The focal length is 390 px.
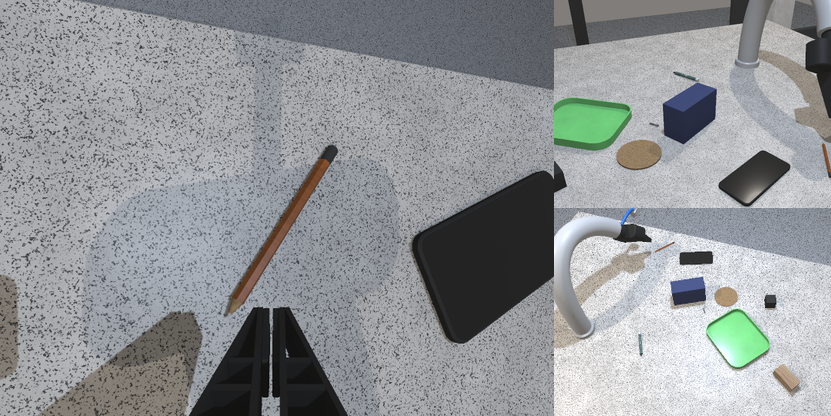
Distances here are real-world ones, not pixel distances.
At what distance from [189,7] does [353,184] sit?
1200 mm

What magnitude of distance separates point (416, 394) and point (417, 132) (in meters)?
0.171

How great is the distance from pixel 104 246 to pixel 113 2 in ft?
3.921

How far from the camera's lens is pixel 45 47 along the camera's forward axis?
0.608ft

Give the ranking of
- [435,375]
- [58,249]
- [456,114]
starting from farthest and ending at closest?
[456,114] → [435,375] → [58,249]

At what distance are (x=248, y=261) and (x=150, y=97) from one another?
0.100 m

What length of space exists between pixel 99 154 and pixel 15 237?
5.1cm

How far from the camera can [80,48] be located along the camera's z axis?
191mm

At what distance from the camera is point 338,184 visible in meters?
0.239

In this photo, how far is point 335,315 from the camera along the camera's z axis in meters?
0.224

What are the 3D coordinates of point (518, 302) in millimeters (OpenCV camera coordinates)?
(179, 70, 286)

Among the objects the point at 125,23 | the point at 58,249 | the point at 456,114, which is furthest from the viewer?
the point at 456,114

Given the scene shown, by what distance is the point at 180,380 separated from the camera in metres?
0.186

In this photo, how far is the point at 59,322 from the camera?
170mm

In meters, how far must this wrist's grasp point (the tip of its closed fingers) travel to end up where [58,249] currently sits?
0.108

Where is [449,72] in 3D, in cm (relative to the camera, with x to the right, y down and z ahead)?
(13.1, -10.3, 29.5)

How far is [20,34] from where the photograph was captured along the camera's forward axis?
7.16 inches

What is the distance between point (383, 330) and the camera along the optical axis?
0.773 feet

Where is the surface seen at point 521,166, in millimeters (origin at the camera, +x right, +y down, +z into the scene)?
(196, -34, 311)

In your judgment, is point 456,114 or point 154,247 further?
point 456,114

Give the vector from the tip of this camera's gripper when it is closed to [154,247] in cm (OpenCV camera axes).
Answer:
(-5.9, -2.0, 6.1)

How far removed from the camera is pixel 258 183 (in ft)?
0.715

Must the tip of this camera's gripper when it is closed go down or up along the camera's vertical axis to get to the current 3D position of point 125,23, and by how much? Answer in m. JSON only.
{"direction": "up", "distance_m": 0.136}

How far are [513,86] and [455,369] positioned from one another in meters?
0.233

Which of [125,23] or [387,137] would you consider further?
[387,137]

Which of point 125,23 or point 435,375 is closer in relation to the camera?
point 125,23

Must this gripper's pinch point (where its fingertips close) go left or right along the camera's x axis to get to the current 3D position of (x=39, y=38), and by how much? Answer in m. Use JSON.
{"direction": "left", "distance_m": 0.111}
